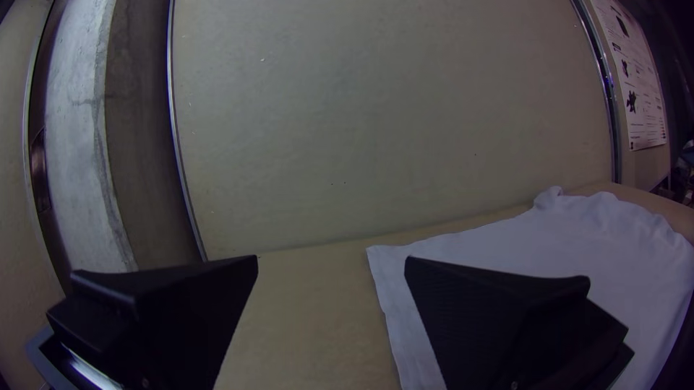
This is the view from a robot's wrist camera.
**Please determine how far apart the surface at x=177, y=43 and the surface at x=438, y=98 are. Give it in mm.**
698 millimetres

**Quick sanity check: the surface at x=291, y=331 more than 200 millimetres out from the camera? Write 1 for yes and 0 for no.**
1

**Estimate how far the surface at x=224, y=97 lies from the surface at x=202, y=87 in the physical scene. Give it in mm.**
75 millimetres

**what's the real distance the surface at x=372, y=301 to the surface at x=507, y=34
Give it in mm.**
764 millimetres

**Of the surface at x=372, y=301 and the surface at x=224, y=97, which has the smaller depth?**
The surface at x=372, y=301

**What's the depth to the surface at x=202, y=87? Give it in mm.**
529 millimetres

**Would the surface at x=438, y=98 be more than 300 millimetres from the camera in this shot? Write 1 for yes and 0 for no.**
1

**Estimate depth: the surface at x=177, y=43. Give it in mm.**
487 millimetres

